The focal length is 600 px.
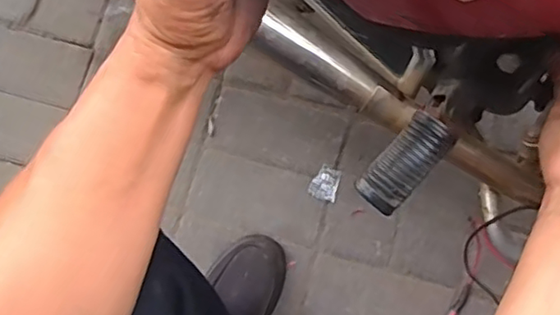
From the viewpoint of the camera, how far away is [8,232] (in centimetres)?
30.5

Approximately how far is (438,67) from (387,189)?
0.414 feet

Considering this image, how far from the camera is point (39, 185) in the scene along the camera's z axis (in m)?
0.308

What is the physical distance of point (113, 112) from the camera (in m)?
0.312

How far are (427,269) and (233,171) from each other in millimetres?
304

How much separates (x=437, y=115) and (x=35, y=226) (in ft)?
1.156

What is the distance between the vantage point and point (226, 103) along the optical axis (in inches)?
34.58

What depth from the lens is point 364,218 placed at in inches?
32.01

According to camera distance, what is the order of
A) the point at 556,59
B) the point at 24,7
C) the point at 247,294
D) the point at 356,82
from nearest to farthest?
1. the point at 556,59
2. the point at 356,82
3. the point at 247,294
4. the point at 24,7

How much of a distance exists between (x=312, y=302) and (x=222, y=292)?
124 mm

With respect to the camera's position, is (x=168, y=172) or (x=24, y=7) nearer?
(x=168, y=172)

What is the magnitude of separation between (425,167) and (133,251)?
28.5 cm

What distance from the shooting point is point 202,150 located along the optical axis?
2.843 ft

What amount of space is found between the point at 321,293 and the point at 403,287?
0.368 ft

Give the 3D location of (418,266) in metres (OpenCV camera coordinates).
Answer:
(0.190, 0.149, 0.795)

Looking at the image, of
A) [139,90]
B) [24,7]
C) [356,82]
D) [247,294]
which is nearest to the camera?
[139,90]

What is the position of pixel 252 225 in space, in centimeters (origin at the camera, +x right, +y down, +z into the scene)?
(-3.7, 9.7, 83.9)

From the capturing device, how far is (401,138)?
1.737ft

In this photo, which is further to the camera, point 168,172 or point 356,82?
point 356,82

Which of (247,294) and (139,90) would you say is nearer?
(139,90)

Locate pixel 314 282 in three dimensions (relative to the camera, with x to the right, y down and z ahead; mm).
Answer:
(48, 171, 803)

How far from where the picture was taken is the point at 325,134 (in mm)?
849

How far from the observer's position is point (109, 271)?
32.6 centimetres
